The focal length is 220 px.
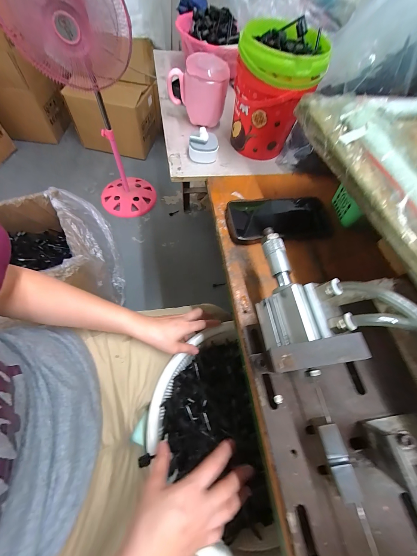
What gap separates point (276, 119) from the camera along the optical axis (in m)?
0.35

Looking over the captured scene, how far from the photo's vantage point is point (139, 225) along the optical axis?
1.19 m

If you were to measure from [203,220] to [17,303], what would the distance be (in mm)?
976

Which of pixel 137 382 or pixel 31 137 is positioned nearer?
pixel 137 382

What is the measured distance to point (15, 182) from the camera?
54.04 inches

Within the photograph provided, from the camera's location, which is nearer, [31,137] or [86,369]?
[86,369]

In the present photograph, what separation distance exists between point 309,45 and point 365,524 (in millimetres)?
575

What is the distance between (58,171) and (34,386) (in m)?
1.54

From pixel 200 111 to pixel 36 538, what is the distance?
649 millimetres

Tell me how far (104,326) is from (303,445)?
0.987 ft

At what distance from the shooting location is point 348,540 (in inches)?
6.90

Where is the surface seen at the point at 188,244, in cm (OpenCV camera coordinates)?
(-10.5, -17.4, 113.7)

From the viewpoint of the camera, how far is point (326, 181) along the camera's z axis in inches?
15.28

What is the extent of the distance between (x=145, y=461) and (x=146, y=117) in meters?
1.53

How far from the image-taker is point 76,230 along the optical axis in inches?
25.90

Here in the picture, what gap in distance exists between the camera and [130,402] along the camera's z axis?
0.34 meters

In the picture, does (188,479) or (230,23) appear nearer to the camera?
(188,479)

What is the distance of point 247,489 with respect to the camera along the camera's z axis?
300 mm

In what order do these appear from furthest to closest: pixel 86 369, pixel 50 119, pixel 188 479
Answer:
pixel 50 119, pixel 86 369, pixel 188 479

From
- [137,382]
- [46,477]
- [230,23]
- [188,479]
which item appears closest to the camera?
[46,477]

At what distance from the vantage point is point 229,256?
320mm

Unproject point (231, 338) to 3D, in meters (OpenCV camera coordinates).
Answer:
(0.050, 0.133, 0.476)

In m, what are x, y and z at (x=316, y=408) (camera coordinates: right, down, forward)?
(0.106, 0.128, 0.212)
